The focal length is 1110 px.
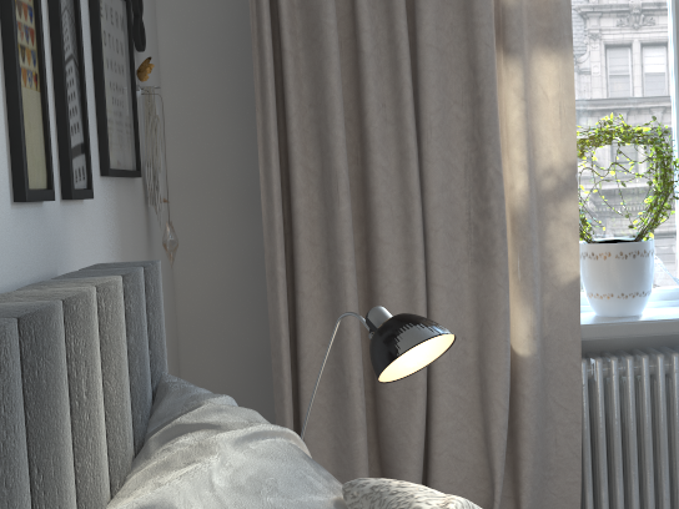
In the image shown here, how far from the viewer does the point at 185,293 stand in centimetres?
310

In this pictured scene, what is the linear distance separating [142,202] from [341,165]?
489 mm

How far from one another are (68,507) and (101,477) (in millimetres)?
161

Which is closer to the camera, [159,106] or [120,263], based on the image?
[120,263]

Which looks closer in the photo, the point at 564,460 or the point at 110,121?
the point at 110,121

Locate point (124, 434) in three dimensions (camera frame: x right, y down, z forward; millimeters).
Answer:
(-284, 240, 1508)

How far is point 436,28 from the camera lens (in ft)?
9.20

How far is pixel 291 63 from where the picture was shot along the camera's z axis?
111 inches

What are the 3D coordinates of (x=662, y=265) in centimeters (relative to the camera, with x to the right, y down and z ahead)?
(96, 3, 322)

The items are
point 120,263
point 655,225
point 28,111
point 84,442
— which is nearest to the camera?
point 84,442

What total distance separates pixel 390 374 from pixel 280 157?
1032mm

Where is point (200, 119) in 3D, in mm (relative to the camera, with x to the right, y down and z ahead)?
(-378, -371, 3074)

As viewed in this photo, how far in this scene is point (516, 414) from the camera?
2.86 m

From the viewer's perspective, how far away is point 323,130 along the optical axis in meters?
2.80

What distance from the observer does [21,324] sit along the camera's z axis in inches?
42.9

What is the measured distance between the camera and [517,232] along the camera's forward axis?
283 cm

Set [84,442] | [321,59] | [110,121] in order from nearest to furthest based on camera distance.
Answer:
[84,442], [110,121], [321,59]

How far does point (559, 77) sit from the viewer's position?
284cm

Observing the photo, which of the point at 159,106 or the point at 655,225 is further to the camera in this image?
the point at 655,225

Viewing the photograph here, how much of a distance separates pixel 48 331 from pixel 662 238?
2408 millimetres

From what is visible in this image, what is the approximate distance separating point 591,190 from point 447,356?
68cm

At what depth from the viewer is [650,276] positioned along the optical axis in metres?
3.02

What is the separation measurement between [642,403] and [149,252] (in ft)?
4.52
